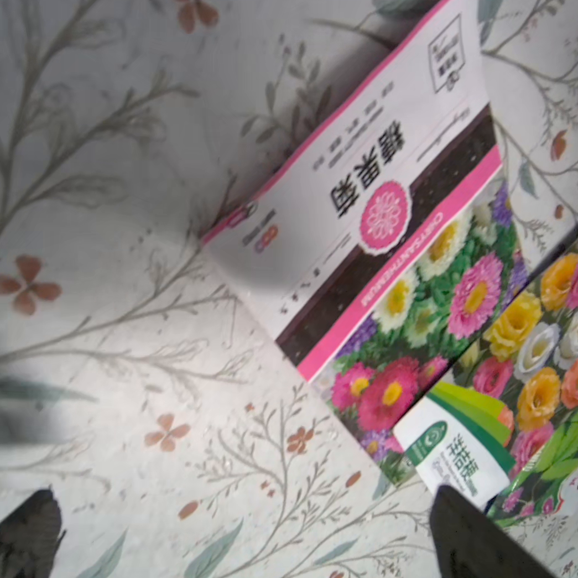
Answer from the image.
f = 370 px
**How far apart are the jaw tips and the yellow flower near 509,333?**
~16.8 cm

